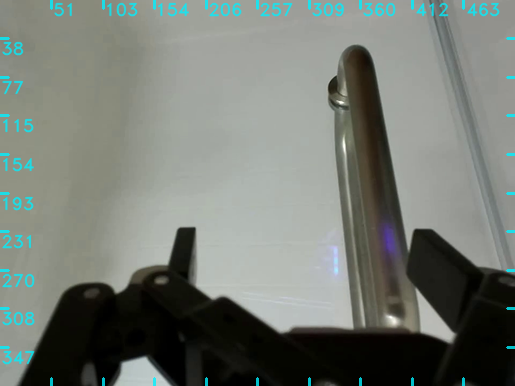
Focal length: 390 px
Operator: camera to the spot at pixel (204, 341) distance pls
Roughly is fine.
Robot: 9 cm.
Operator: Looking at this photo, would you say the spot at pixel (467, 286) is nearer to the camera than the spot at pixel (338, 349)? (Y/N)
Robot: N.
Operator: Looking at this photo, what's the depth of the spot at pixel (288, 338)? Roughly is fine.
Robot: 9 cm.
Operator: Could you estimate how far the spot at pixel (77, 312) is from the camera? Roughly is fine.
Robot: 10 cm.
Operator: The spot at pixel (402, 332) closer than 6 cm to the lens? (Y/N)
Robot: N.
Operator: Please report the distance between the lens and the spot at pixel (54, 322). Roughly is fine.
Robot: 9 cm.
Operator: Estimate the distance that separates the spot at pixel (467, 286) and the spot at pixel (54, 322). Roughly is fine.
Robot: 12 cm.
